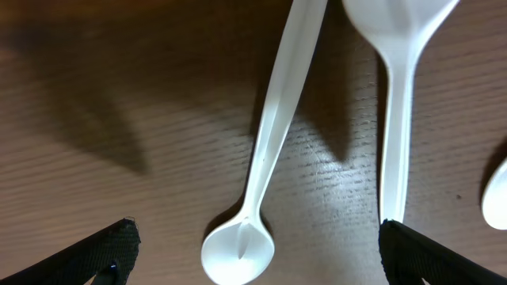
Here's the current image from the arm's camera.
I want to know the distance between the gripper fingertips and the white spoon seen at 238,245.
Answer: 34 mm.
